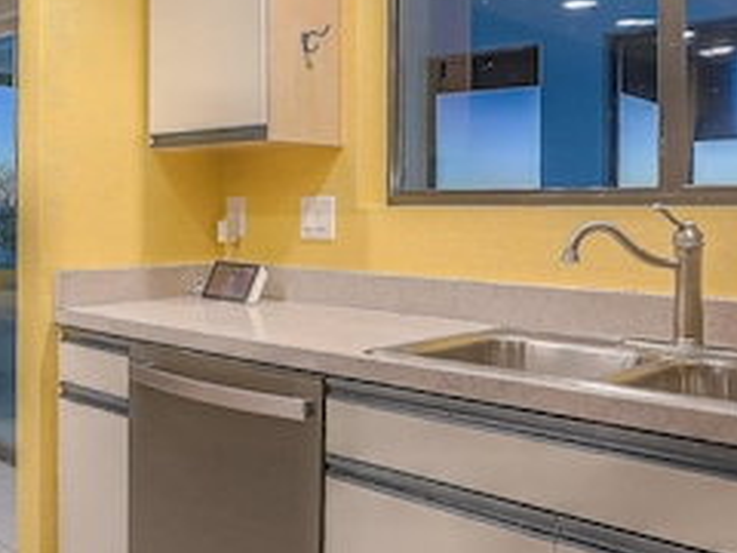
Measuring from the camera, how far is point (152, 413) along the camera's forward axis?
2101 mm

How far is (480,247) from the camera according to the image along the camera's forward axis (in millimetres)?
2434

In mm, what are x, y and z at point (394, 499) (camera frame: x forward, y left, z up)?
(1731, -30, -422)

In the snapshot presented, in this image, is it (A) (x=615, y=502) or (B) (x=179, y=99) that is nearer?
(A) (x=615, y=502)

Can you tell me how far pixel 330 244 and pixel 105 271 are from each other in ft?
2.29

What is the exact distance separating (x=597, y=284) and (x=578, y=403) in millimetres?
809

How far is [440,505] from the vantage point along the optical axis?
167cm

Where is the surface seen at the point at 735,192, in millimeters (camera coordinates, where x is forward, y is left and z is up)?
(2159, -780, 201)

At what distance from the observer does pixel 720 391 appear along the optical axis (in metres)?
1.99

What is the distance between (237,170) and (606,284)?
3.98 ft

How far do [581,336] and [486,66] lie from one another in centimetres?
88

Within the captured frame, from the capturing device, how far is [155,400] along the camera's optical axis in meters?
2.09

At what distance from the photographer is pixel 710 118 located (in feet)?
7.38

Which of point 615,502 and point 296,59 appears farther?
point 296,59

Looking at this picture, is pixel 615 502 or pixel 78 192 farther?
pixel 78 192

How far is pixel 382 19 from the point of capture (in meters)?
2.61

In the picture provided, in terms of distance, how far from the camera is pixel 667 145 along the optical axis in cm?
226

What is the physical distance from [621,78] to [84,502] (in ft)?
6.02

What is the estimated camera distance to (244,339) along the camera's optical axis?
6.32 feet

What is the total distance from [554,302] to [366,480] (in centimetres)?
75

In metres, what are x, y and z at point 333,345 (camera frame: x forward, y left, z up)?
(1.89, 0.09, -0.15)
